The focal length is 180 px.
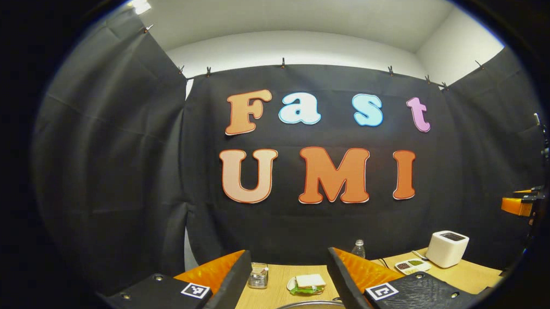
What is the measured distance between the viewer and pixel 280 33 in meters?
1.084

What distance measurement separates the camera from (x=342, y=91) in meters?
0.854

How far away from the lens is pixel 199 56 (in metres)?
1.144

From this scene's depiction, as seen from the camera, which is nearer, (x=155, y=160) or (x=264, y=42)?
(x=155, y=160)

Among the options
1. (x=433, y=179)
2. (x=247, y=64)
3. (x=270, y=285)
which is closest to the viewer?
(x=270, y=285)

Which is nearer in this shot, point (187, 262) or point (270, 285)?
point (270, 285)

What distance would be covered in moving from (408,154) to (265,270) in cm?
93.1

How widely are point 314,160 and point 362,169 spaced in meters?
0.241

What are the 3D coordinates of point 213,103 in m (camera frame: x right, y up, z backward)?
(-0.387, 0.363, -0.985)

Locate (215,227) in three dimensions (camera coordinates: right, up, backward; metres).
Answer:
(-0.354, -0.470, -0.873)

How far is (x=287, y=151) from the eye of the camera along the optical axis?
845mm

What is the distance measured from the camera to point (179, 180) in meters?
0.852

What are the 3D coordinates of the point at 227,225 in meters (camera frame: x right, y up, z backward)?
(-0.266, -0.429, -0.838)

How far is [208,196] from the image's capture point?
2.936 feet

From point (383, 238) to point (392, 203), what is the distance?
8.72 inches

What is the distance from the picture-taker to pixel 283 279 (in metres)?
0.529

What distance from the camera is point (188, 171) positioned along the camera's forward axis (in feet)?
2.994

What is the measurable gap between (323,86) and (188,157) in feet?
2.982

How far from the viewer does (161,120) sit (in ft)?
2.641

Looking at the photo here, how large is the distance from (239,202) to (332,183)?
482mm

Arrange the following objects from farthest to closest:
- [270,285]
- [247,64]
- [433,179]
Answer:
[247,64], [433,179], [270,285]

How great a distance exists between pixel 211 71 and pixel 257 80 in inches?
17.17

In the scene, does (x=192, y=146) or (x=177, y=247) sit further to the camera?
(x=192, y=146)
